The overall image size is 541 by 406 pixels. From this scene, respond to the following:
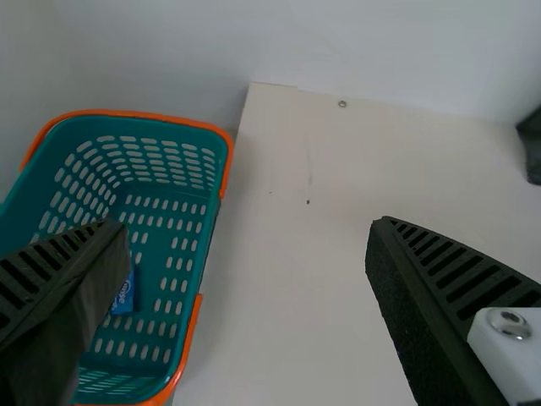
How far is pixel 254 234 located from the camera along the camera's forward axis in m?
0.47

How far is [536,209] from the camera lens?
0.51m

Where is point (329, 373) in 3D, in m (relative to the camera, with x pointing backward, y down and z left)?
(-0.393, 0.211, -0.070)

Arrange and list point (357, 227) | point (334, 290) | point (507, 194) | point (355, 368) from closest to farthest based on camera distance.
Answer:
point (355, 368) → point (334, 290) → point (357, 227) → point (507, 194)

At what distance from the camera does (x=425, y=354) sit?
0.07 metres

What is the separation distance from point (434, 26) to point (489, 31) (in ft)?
0.25

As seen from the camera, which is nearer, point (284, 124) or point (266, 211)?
point (266, 211)

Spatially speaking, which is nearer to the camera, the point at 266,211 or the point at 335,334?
the point at 335,334

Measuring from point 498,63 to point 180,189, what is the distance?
572 mm

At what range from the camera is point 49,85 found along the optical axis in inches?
23.06

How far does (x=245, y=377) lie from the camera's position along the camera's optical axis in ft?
1.27

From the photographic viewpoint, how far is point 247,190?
1.637ft

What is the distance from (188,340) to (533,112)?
64.8cm

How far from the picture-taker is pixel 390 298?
96 mm

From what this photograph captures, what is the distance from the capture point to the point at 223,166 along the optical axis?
0.44 metres

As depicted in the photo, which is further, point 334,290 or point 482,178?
point 482,178

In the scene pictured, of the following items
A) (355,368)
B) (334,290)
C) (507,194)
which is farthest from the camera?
(507,194)

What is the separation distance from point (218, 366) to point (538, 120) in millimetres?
620

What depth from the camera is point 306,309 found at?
0.42m

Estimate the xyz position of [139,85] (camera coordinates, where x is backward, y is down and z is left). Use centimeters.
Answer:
(-63.1, -21.7, 25.2)

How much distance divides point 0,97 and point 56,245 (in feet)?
1.89

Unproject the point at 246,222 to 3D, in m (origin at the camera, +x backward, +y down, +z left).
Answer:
(-0.476, 0.036, 0.035)

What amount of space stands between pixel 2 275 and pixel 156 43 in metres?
0.56
